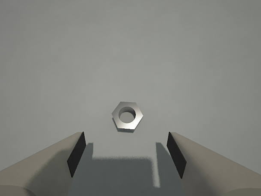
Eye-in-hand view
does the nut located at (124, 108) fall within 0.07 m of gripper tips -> Yes
